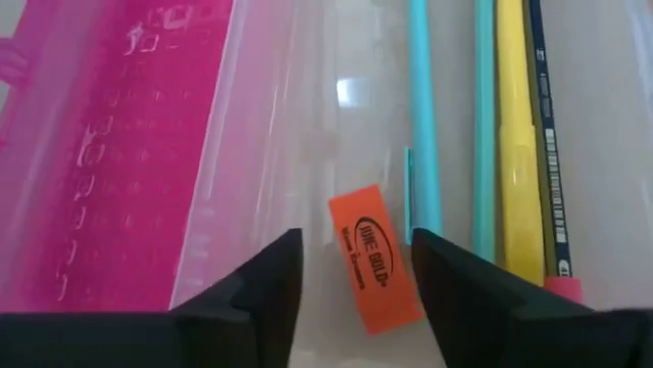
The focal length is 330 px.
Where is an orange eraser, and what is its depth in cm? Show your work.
Location: (382, 282)
Endpoints: (352, 193), (395, 326)
Size in pixels = √((395 − 352)² + (326 − 193)²) = 140 px
Real size ≈ 4.7 cm
Depth = focal length × real size ÷ size in pixels = 330 × 4.7 ÷ 140 = 11.1 cm
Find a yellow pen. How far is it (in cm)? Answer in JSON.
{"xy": [520, 189], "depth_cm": 10.8}
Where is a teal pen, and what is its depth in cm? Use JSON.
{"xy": [484, 132], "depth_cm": 12.0}
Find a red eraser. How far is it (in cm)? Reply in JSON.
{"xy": [565, 286], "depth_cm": 9.7}
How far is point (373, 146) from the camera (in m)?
0.14
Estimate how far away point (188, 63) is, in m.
0.18
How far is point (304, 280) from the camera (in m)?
0.13
